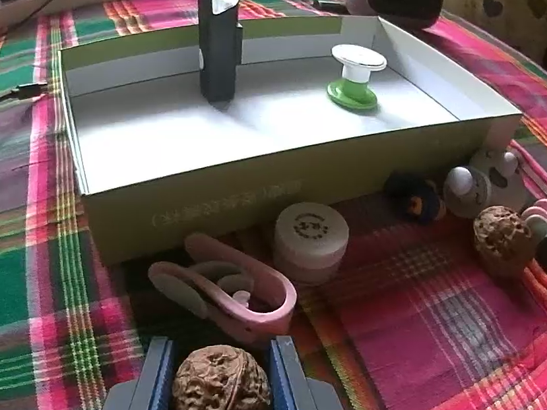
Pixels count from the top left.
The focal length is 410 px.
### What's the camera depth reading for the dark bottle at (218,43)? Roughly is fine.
20 centimeters.

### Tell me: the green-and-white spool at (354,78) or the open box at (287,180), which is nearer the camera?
The open box.

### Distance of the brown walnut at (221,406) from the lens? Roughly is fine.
10 centimeters.

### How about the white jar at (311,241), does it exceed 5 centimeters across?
No.

